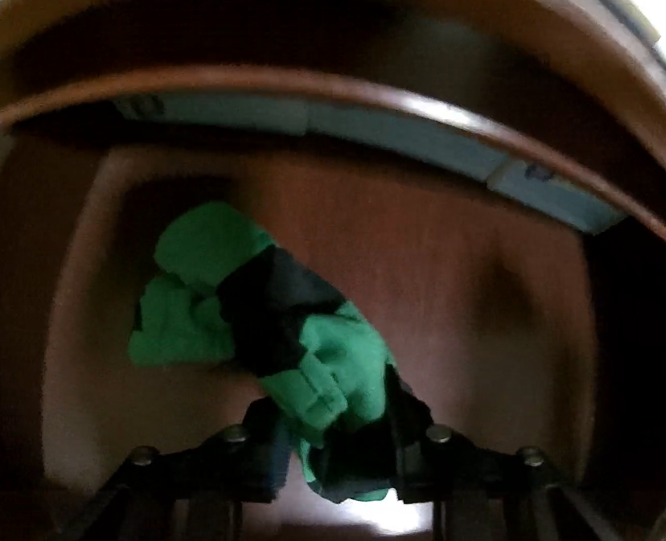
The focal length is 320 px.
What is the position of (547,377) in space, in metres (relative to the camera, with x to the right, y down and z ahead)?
(0.131, 0.063, 0.151)

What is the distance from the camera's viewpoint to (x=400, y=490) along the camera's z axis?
0.060 meters

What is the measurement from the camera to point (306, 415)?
0.271ft

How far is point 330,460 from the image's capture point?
0.087 meters

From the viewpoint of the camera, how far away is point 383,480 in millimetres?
82

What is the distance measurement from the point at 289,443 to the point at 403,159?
0.558 feet

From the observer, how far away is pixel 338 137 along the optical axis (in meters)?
0.183

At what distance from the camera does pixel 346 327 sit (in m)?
0.095

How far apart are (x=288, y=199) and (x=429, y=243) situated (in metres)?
0.079

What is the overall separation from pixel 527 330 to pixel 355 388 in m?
0.131

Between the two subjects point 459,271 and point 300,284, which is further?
point 459,271

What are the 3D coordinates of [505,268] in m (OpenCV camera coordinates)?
(0.106, -0.003, 0.173)

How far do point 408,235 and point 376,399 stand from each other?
0.099 meters

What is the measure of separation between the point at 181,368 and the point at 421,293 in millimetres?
124

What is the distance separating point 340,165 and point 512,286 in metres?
0.125

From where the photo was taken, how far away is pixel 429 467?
0.065 meters

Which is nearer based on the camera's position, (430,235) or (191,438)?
(191,438)

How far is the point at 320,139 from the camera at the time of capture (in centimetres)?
18.0

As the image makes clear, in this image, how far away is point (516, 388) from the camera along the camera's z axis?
144 millimetres

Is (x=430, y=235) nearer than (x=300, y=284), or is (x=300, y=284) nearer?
(x=300, y=284)

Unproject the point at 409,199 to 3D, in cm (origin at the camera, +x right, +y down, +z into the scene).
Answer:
(4.4, -4.1, 17.5)
